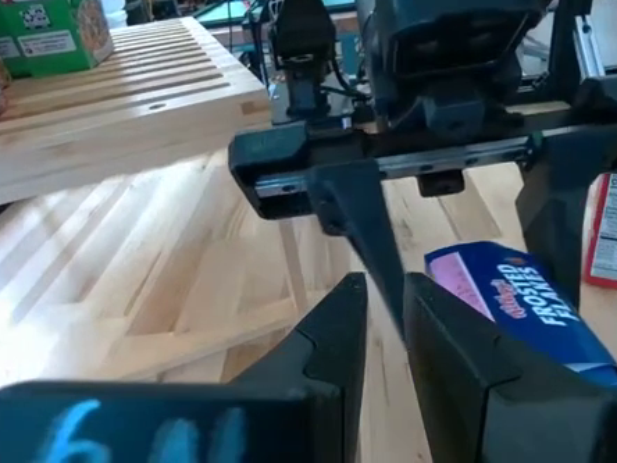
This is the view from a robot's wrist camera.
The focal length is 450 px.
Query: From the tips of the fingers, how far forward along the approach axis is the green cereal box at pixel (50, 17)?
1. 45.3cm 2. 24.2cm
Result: 2. 24.2cm
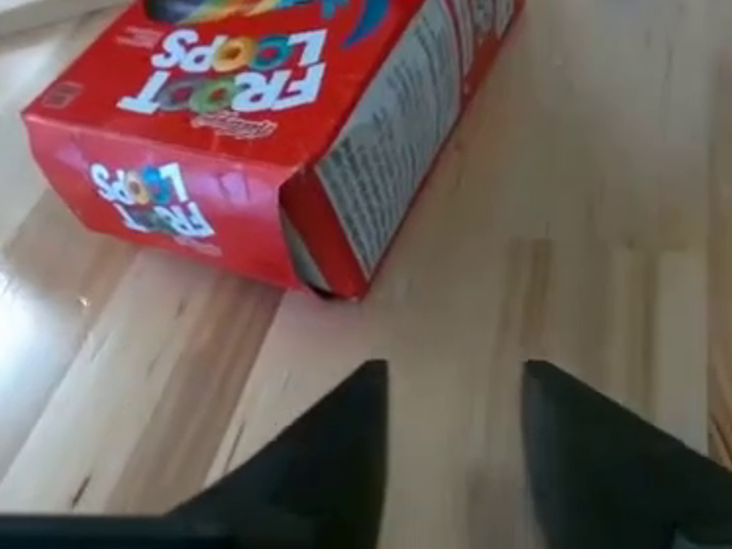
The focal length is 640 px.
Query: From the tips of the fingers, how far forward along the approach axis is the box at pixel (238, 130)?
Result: 2.4cm
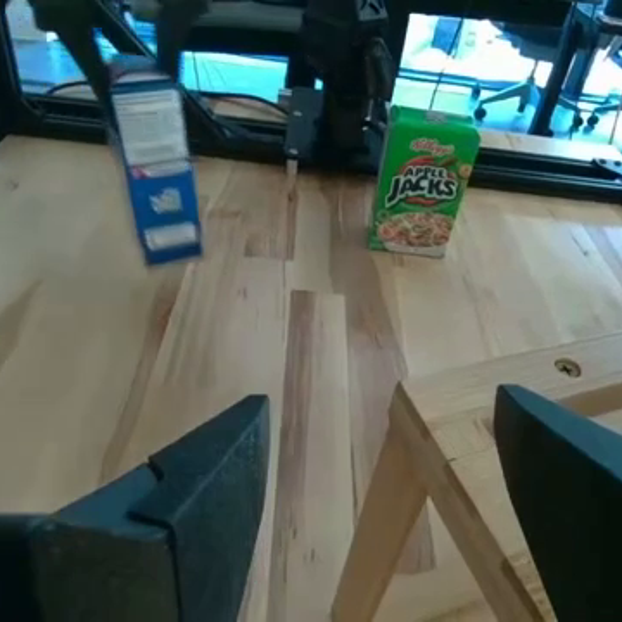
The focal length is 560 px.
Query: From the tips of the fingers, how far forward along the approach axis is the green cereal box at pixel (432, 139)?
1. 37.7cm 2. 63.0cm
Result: 1. 37.7cm
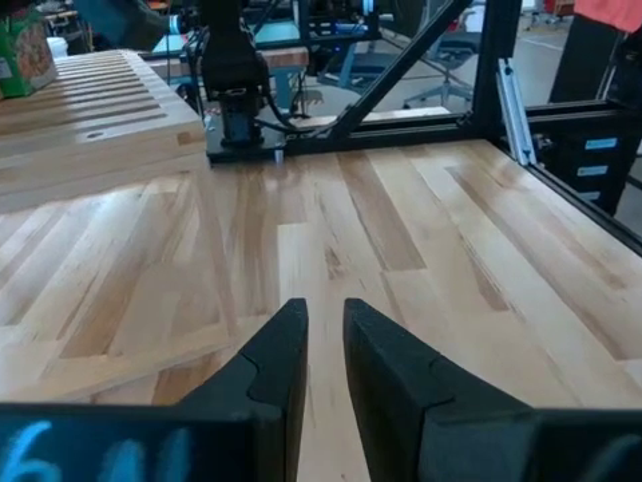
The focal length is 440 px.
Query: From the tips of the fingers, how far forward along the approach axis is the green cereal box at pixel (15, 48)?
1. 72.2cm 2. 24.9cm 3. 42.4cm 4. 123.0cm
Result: 2. 24.9cm
